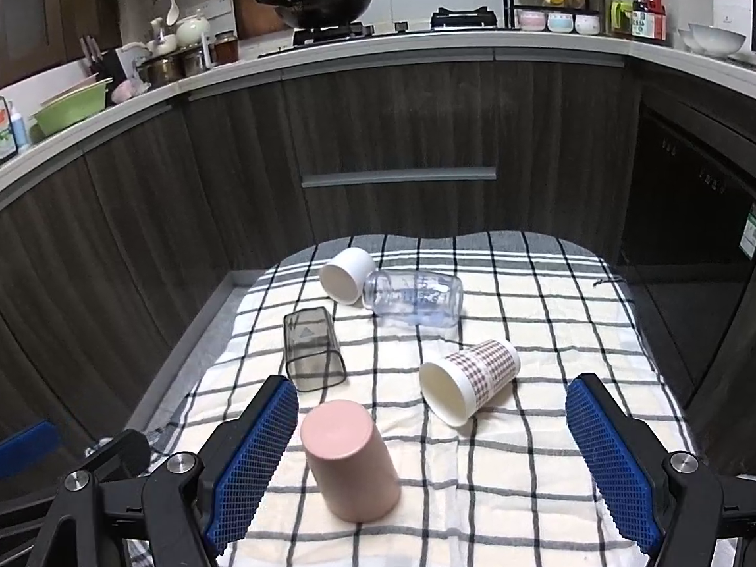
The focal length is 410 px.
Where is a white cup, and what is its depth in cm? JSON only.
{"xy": [459, 382], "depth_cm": 37.2}
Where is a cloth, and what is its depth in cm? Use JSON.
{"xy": [500, 563], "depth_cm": 27.4}
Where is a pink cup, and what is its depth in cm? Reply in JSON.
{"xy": [346, 453], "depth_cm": 26.9}
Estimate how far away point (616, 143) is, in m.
1.044
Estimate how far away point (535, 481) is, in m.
0.339
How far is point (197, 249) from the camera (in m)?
1.217
